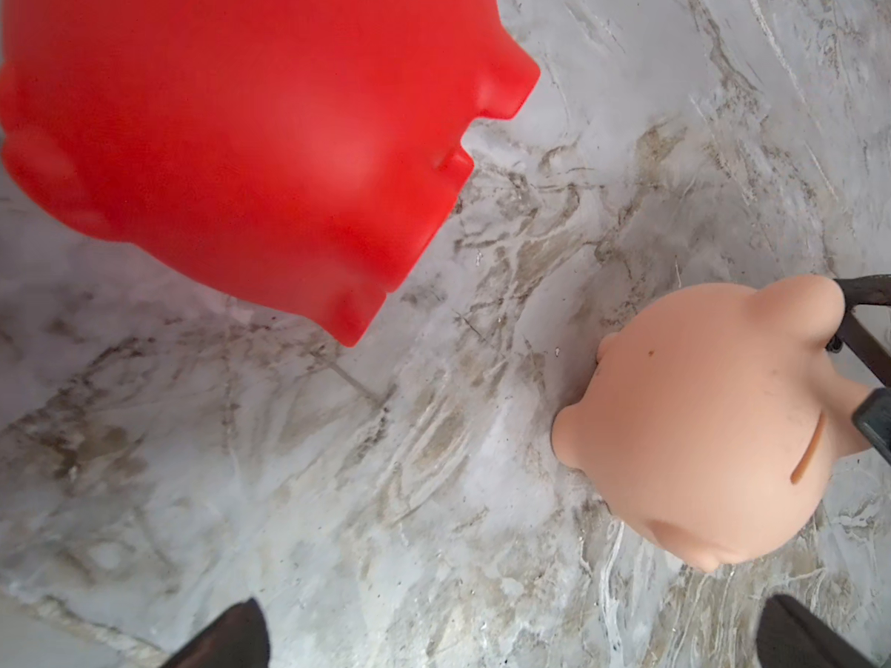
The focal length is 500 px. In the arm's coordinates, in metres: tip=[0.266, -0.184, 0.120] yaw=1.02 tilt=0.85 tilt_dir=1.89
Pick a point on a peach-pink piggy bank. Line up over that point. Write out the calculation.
Peach-pink piggy bank: at (709, 430)
Going straight down, the gripper lands at: (338, 528)
Error right in the picture ~ 0.104 m
Error up in the picture ~ 0.032 m
Picture right, in the arm's axes = (cos(yaw), sin(yaw)) = (cos(1.02), sin(1.02)) = (0.523, 0.852)
Picture up, in the arm's axes = (-sin(yaw), cos(yaw)) = (-0.852, 0.523)
Move = error right * picture right + error up * picture up = 0.104 * (0.523, 0.852) + 0.032 * (-0.852, 0.523) = (0.027, 0.105) m
Goal = tip + move = (0.266, -0.184) + (0.027, 0.105) = (0.293, -0.079) m
Distance to move = sqrt(0.027**2 + 0.105**2) = 0.108 m
Lined up before the move (within 0.02 m)? 0.108 >= 0.02, so no
